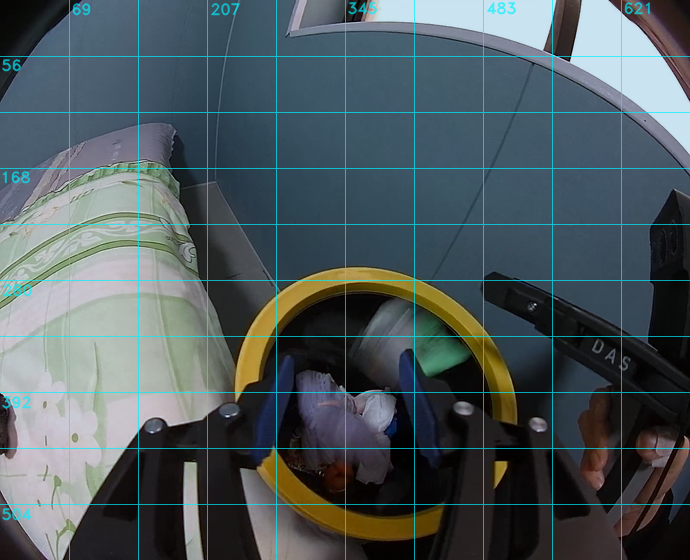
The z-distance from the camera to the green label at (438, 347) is 307 millimeters.
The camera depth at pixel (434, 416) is 73 millimeters.
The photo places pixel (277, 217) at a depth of 803 millimeters.
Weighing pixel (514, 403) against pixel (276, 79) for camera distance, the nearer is pixel (514, 403).
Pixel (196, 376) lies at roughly 208 millimeters from the camera.
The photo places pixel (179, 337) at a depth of 225 millimeters.
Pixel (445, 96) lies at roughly 272 millimeters from the camera.
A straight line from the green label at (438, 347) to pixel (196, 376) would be 270 millimeters long.
